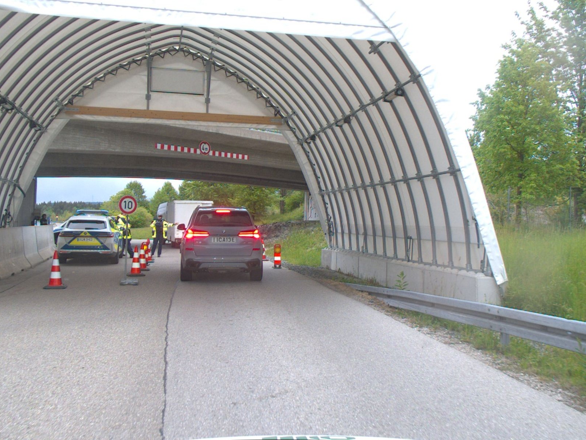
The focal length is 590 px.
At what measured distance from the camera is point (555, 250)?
11.8m

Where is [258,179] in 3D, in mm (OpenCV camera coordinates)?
(-2757, -3082, 47081)

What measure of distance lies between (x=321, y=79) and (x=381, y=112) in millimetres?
2541

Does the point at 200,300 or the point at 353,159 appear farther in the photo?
the point at 353,159

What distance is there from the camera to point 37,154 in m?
18.2

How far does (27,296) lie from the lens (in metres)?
11.0

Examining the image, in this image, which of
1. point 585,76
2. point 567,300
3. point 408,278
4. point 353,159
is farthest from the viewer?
point 585,76

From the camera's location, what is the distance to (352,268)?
17.1 metres

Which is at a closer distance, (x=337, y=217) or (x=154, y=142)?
(x=337, y=217)

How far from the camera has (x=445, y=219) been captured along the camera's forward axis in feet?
40.0

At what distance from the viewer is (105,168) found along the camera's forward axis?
3946 cm

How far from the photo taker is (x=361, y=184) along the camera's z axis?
16.4 meters

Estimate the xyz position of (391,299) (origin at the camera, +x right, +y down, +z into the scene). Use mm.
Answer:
(1824, 1411, 11034)

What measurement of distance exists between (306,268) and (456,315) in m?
10.4

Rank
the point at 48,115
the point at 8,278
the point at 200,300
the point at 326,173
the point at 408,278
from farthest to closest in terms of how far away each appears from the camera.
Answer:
1. the point at 326,173
2. the point at 48,115
3. the point at 8,278
4. the point at 408,278
5. the point at 200,300

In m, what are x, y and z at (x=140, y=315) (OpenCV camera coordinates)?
(-2.35, 1.40, 9.08)

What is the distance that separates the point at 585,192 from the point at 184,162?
76.1 ft

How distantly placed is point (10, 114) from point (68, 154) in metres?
19.4

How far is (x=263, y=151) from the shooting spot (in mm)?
35313

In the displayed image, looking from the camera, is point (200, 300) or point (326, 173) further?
point (326, 173)

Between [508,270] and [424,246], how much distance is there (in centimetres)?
320

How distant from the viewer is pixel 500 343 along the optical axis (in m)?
7.36

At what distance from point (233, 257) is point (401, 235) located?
4.16 meters
